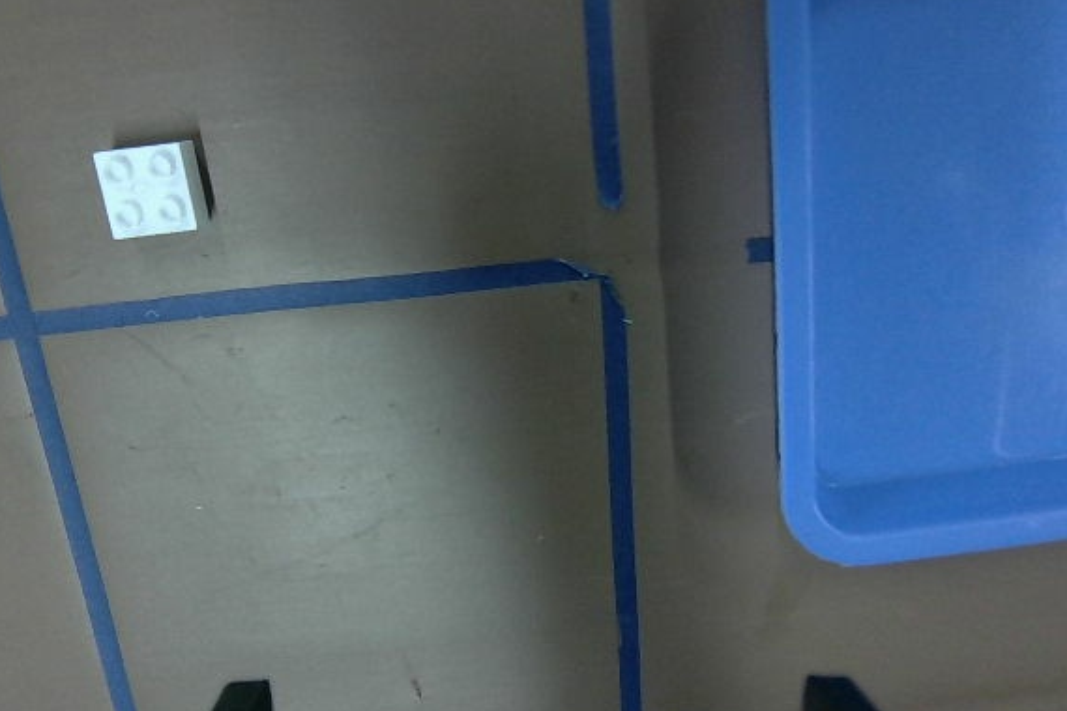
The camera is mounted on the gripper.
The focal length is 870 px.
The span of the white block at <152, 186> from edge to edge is 3.5 centimeters.
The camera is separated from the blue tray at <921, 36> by 33.0 centimeters.
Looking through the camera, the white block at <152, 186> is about 32.1 centimeters away.
